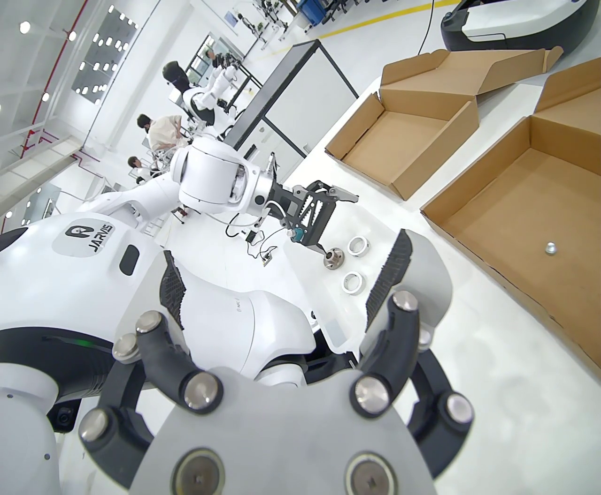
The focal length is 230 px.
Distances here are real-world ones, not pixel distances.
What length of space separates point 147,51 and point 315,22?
3611 mm

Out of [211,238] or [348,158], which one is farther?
[211,238]

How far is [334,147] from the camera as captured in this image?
68.6cm

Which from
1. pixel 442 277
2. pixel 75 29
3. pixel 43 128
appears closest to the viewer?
pixel 442 277

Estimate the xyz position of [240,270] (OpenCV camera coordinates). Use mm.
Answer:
(-553, 332, 2545)

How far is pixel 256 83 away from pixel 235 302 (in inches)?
106.14

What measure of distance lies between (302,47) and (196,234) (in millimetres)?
3685

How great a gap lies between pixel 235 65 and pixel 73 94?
5.671 metres

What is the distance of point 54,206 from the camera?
486.4cm

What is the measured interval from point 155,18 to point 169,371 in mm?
6723

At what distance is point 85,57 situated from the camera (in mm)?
4410

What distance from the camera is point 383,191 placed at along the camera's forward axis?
539mm

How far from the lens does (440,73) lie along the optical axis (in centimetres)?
58.2

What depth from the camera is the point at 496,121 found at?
40.7 cm

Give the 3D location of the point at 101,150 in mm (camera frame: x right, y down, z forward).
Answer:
(-4617, -2247, 5417)

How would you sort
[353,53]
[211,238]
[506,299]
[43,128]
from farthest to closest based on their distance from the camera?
[43,128] → [211,238] → [353,53] → [506,299]

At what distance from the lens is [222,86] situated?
162.7 cm

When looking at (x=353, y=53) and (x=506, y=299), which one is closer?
(x=506, y=299)

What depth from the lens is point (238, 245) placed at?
2835 millimetres

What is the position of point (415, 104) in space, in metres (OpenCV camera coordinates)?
(0.321, -0.345, 0.542)

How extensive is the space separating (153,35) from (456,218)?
21.693 feet

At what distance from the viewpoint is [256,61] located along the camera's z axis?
4.473 metres

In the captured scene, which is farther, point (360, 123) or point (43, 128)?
point (43, 128)
